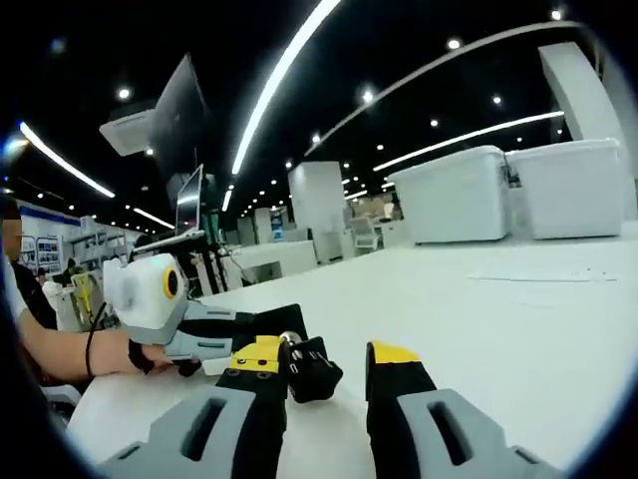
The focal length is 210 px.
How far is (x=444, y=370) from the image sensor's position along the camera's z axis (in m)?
0.126

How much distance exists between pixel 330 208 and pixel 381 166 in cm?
165.1

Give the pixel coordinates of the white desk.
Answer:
(518, 329)

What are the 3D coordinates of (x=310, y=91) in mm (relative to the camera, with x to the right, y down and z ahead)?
(-277, -2235, 2570)

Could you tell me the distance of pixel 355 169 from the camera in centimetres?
514.2

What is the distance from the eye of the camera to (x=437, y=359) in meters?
0.143

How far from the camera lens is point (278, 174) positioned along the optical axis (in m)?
4.875

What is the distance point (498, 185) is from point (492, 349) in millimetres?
530

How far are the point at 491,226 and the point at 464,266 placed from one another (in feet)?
0.793

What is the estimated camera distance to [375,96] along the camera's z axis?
2669mm

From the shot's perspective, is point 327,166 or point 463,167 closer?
point 463,167

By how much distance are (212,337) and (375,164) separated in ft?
17.552

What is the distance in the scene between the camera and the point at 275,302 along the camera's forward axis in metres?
0.386

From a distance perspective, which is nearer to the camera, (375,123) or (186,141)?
(186,141)

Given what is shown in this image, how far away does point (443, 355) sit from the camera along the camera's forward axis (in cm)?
14.6

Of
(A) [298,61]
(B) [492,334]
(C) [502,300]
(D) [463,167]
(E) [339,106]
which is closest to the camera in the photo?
(B) [492,334]

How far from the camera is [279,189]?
16.528 ft

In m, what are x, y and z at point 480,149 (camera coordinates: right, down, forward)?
(0.416, -0.251, 0.426)
